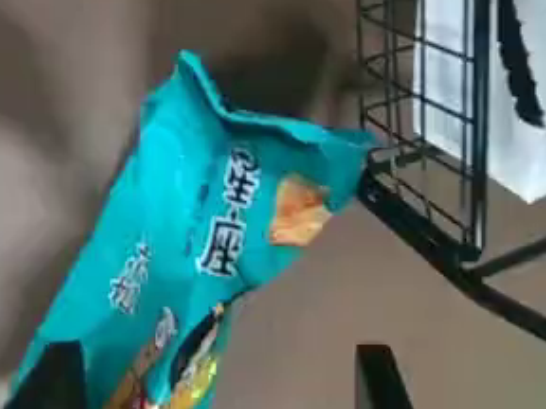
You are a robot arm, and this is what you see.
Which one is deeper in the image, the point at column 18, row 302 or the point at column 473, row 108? point at column 18, row 302
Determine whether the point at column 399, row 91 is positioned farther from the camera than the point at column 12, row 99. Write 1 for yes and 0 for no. 1
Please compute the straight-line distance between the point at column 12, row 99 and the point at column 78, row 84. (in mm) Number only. 15
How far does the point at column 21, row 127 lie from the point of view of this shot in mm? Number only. 163
